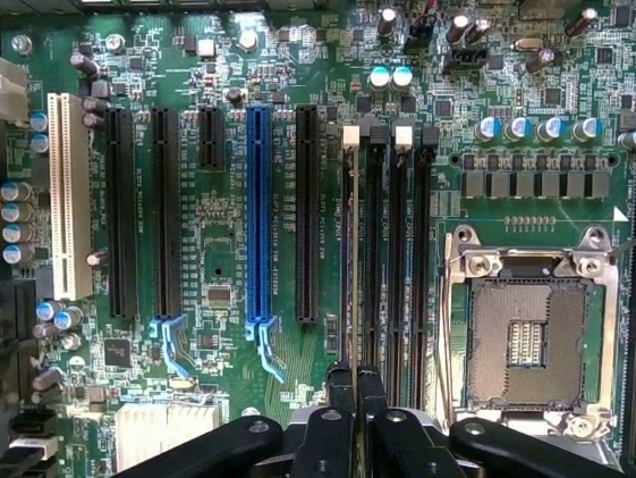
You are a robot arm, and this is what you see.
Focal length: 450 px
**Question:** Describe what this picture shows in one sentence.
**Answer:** A robot gripper reaches over a computer motherboard with several expansion slots, a row of memory slots and a square processor socket on the right.

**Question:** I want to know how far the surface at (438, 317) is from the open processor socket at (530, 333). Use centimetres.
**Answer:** 4.1

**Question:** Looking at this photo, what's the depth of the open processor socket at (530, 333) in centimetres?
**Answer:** 19.3

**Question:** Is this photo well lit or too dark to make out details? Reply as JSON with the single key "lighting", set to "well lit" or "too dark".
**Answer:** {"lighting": "well lit"}

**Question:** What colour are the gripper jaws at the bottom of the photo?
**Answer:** Black

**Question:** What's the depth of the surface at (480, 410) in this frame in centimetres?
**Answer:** 19.3

